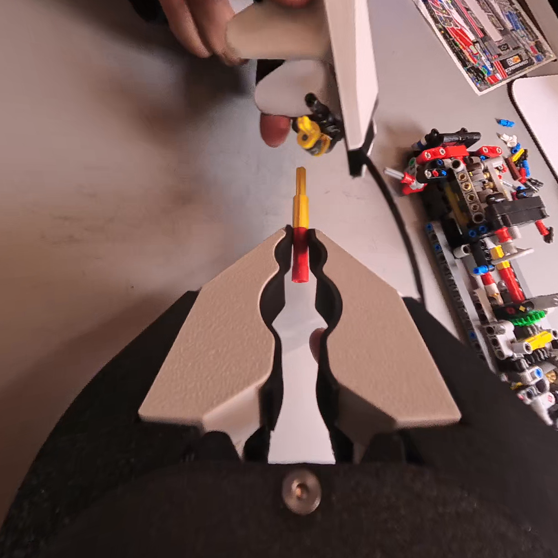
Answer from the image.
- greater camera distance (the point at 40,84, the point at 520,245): the point at 520,245
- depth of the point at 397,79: 27.1 cm
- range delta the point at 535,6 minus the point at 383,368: 32.3 cm
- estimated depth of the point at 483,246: 21.4 cm
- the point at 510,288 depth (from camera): 21.6 cm
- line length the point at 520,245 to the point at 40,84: 35.4 cm
